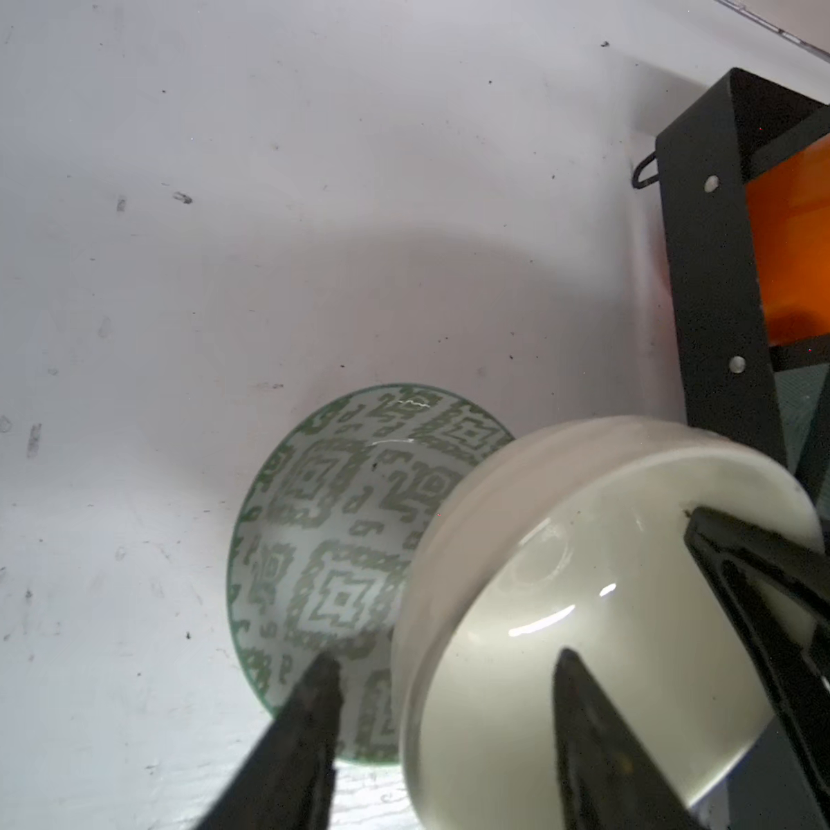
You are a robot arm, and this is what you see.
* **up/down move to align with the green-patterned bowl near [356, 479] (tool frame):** Down by 0.03m.
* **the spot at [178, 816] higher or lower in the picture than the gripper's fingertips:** Lower.
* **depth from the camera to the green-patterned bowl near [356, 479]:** 0.20m.
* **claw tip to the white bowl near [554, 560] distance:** 0.07m.
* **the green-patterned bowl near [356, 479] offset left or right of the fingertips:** Left by 0.04m.
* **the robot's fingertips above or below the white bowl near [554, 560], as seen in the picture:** Below.
